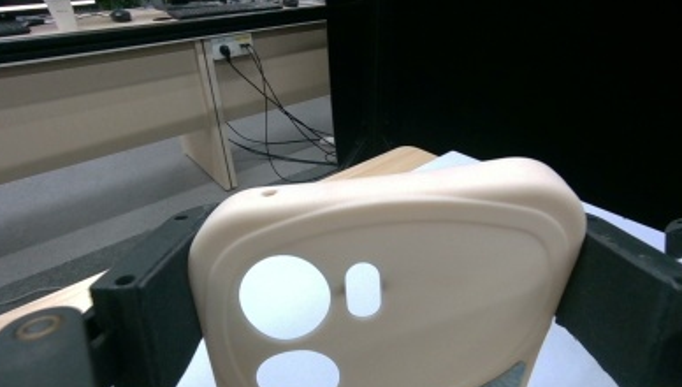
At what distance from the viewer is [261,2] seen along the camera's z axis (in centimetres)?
166.0

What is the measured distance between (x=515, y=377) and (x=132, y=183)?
2.146m

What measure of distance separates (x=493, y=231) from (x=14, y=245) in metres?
2.010

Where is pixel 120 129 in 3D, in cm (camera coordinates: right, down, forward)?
(-83.7, -24.4, 145.8)

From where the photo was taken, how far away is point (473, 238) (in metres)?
0.076

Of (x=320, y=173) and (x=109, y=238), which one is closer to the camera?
(x=109, y=238)

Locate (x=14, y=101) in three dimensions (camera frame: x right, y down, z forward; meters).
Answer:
(-1.045, -0.296, 1.234)

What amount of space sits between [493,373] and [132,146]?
1676 mm

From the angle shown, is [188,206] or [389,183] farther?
[188,206]

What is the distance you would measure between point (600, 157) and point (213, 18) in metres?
1.048

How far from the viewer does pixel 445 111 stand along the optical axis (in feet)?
4.182

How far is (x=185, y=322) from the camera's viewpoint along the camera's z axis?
7.8 cm

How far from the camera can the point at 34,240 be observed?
157.6 cm

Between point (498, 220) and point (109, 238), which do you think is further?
point (109, 238)

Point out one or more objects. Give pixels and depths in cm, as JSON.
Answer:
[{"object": "beige phone case", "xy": [389, 284], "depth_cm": 7.9}]

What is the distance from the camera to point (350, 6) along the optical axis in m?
1.261

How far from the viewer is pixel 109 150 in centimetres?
147.0

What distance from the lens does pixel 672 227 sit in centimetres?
22.7
